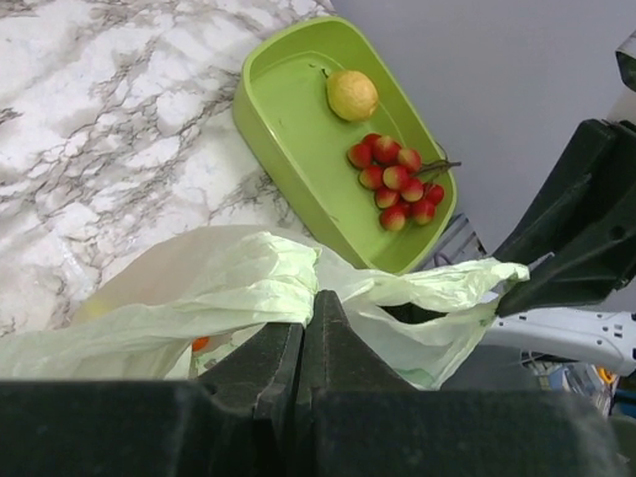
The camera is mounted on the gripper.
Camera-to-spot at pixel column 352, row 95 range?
28.1 in

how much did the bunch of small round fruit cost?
Can't tell from the photo.

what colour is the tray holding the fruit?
The tray is light green.

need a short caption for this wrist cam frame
Gripper holding a thin plastic bag beside a fruit tray

